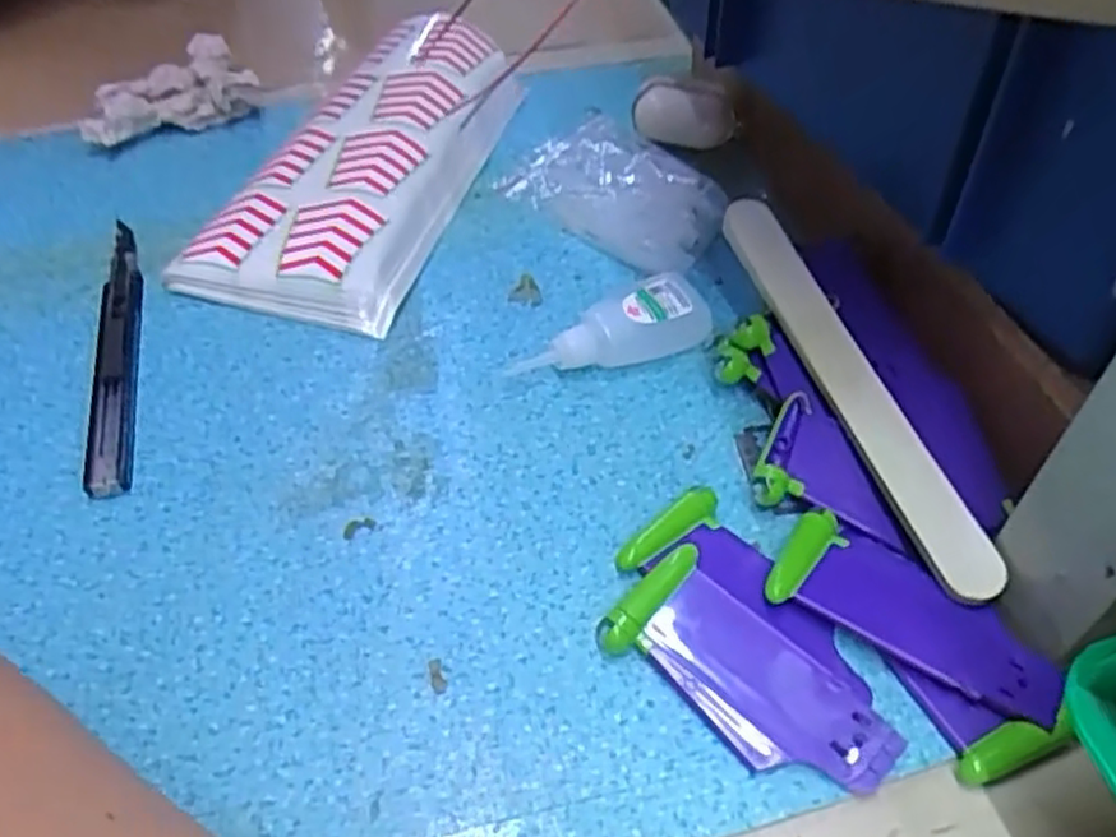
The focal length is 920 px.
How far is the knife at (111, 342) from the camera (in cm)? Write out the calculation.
Edge pixels: (122, 221), (106, 499)
Real size parallel to the image plane ≈ 11.6 cm
Size in the image = √((122 - 106)² + (499 - 221)²) = 278 px
Distance from the camera = focal length × real size / size in the image = 920 × 11.6 / 278 = 38.4 cm
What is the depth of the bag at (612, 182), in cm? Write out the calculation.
Edge pixels: (538, 148), (710, 243)
Real size parallel to the image plane ≈ 9.6 cm
Size in the image = √((710 - 538)² + (243 - 148)²) = 196 px
Distance from the camera = focal length × real size / size in the image = 920 × 9.6 / 196 = 45.1 cm
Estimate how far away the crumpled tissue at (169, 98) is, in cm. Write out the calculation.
Edge pixels: (82, 138), (231, 57)
Real size parallel to the image plane ≈ 9.1 cm
Size in the image = √((231 - 82)² + (138 - 57)²) = 170 px
Distance from the camera = focal length × real size / size in the image = 920 × 9.1 / 170 = 49.2 cm
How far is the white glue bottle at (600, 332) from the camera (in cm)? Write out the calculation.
Edge pixels: (505, 372), (707, 305)
Real size parallel to the image plane ≈ 8.7 cm
Size in the image = √((707 - 505)² + (372 - 305)²) = 213 px
Distance from the camera = focal length × real size / size in the image = 920 × 8.7 / 213 = 37.6 cm
